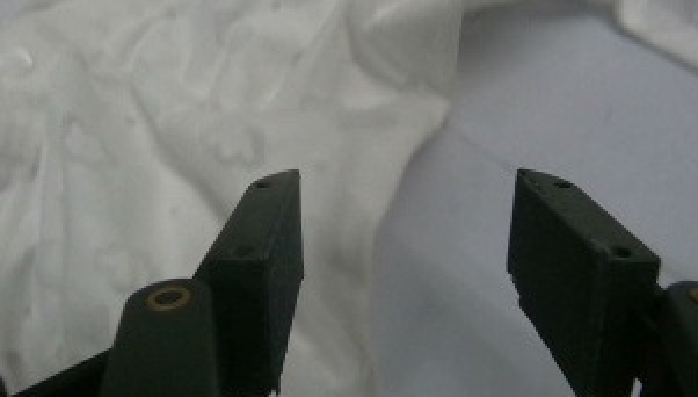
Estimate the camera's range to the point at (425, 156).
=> Approx. 154mm.
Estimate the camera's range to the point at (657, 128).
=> Approx. 152mm.
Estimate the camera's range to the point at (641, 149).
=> Approx. 149mm.
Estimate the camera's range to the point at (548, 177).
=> Approx. 94mm.
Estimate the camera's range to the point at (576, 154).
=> Approx. 150mm.
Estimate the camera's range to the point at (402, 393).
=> Approx. 126mm.
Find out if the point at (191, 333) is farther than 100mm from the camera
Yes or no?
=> No.
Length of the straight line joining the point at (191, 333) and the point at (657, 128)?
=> Approx. 150mm.
